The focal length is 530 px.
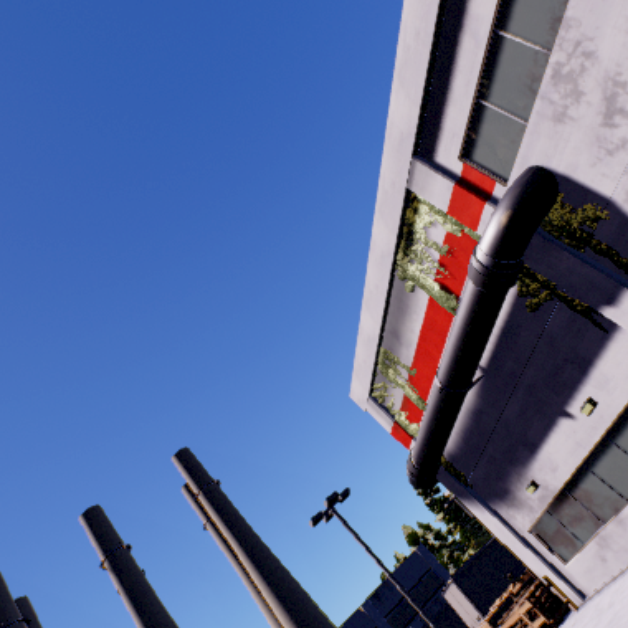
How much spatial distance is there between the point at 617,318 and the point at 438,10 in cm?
772

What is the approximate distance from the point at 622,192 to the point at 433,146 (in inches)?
191

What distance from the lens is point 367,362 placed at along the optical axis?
66.5 ft

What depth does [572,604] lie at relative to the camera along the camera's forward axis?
16.8 m

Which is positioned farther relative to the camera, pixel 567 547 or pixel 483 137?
pixel 567 547

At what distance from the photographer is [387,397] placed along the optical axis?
20.8m

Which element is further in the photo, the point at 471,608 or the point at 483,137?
the point at 471,608

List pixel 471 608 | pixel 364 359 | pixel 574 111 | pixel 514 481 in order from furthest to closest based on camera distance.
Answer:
pixel 471 608 > pixel 364 359 > pixel 514 481 > pixel 574 111

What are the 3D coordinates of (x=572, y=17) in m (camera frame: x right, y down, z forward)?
(4.80, -5.46, 9.00)

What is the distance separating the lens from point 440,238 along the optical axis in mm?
14385

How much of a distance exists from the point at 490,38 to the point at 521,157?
8.45 feet

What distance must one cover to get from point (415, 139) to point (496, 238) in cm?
368

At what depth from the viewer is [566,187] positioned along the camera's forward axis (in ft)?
34.9

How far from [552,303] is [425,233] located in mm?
4103

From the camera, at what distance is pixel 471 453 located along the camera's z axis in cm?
1797

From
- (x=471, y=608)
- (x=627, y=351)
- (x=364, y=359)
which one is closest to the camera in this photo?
(x=627, y=351)

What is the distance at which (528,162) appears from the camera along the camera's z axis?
11099mm

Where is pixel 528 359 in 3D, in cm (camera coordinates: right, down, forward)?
(589, 121, 1382)

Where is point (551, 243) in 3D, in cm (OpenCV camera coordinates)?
(542, -160, 1133)

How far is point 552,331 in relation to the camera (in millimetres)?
12704

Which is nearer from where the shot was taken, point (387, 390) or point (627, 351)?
point (627, 351)

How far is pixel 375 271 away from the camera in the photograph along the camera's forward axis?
17.1m

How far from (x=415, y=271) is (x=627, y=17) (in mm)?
8692
